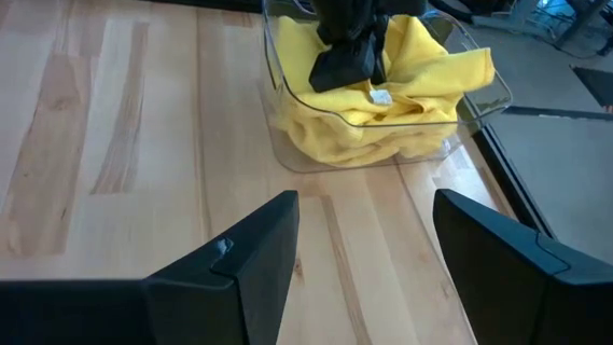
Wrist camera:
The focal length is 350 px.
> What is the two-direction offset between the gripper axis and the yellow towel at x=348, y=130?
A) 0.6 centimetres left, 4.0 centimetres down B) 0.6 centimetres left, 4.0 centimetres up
A
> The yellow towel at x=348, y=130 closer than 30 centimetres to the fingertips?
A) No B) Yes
B
